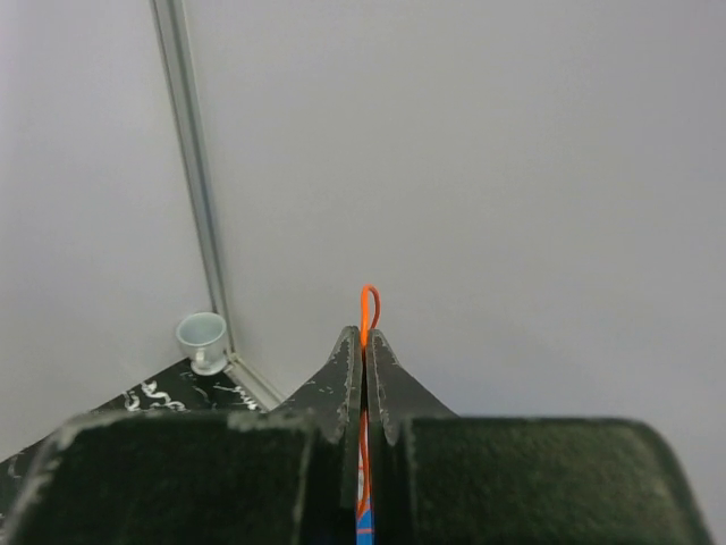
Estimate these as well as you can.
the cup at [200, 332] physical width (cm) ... 8
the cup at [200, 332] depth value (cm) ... 83
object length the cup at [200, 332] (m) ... 0.12
